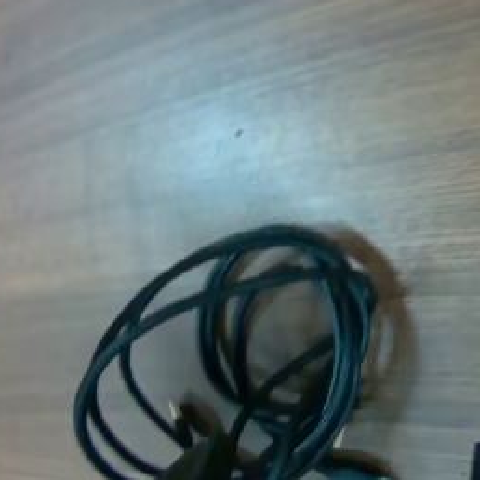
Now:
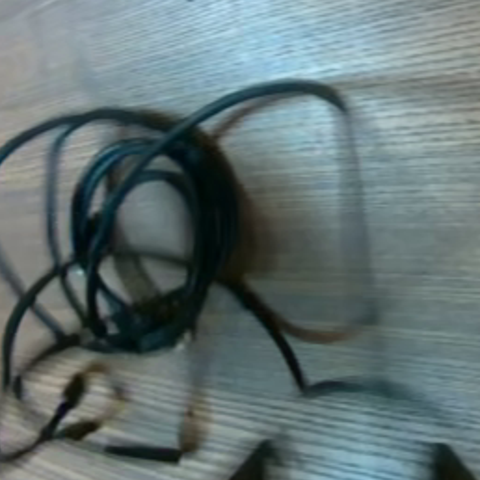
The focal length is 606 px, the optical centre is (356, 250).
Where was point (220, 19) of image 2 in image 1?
[266, 151]
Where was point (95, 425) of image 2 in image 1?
out of view
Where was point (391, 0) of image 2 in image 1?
[420, 142]
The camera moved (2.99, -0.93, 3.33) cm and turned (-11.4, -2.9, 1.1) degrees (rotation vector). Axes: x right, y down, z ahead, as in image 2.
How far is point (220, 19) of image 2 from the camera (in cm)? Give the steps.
Same point in image 1: (266, 151)
Lens distortion: small
With the camera's turn undone = (266, 151) rotated by (11.4, 2.9, -1.1) degrees = (290, 24)
Disparity in x = 290 - 220 = 70 px
Pixels from centre = 290 - 356 = -66 px
Depth = (focal length · move right - pixels from centre · move ahead) / disparity = (606 · 2.99 - (-66) · 3.33) / 70 = (1811.94 - (-219.78)) / 70 = 2031.72 / 70 = 29.0 cm
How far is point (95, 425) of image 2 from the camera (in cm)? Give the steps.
Same point in image 1: out of view, so can't triangulate
Depth by eye ≈ 41.1 cm
